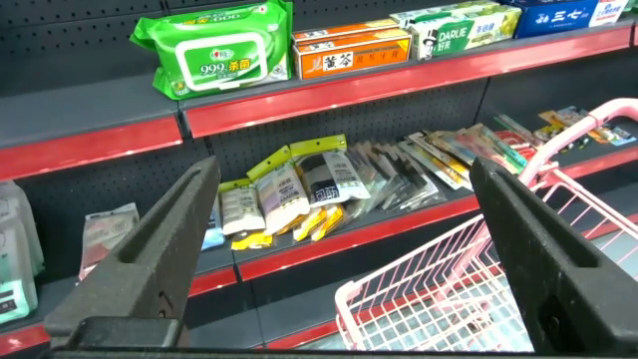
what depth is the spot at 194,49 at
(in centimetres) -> approximately 43.0cm
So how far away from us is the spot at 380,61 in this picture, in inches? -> approximately 20.8in
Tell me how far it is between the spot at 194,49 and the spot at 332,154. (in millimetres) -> approximately 499mm
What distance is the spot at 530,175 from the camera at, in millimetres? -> approximately 530mm
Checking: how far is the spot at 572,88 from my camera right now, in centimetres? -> approximately 115.1cm
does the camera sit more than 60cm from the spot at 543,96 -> yes
